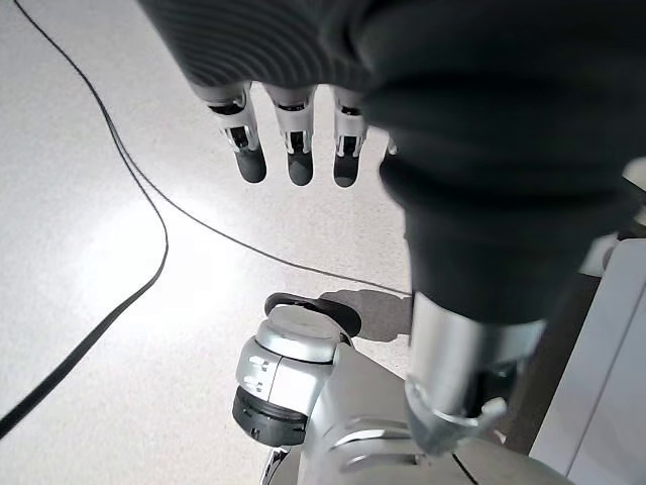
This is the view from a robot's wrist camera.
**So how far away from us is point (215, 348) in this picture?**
The depth is 60.1 centimeters.

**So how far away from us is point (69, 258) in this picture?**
The depth is 57.8 centimeters.

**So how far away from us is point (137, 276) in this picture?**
The depth is 59.0 centimeters.

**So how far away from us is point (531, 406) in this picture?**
The depth is 63.4 centimeters.

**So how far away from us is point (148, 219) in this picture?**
The depth is 59.6 centimeters.

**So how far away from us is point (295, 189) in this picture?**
The depth is 63.6 centimeters.

